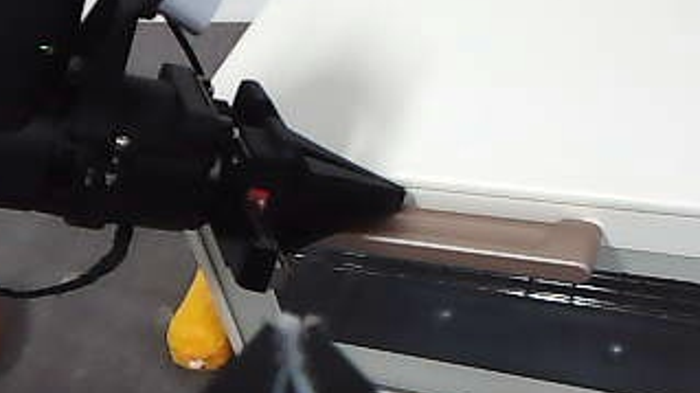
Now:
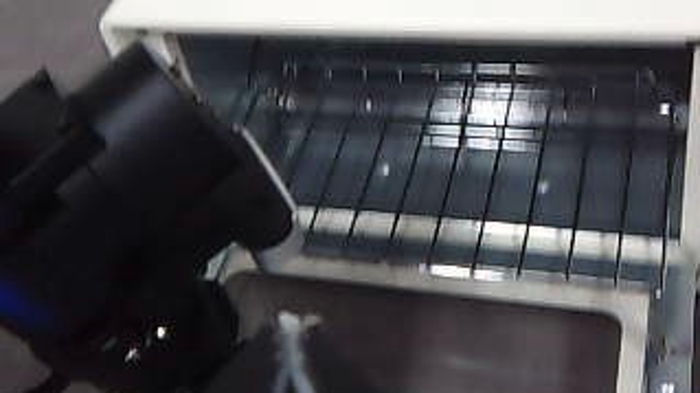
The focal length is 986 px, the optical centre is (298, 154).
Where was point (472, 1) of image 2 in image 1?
[547, 163]
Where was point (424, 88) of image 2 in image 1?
hidden
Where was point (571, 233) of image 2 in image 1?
out of view
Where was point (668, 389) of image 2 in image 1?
out of view
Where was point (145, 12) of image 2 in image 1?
hidden
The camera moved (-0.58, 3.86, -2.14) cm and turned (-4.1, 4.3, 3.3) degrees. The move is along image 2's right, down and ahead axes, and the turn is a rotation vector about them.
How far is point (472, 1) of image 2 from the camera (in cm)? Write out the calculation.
Same point in image 1: (547, 163)
Lens distortion: small
Without the rotation = (547, 163) rotated by (4.1, -4.3, -3.3) degrees = (468, 81)
Disparity in y = 81 - 1 = 80 px
Pixels from centre = 81 - 154 = -73 px
Depth = (focal length · move down - pixels from centre · move ahead) / disparity = (986 · 3.86 - (-73) · (-2.14)) / 80 = (3805.96 - 156.22) / 80 = 3649.74 / 80 = 45.6 cm
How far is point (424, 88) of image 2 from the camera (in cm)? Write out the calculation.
Same point in image 1: hidden, so can't triangulate
Depth by eye ≈ 66.4 cm
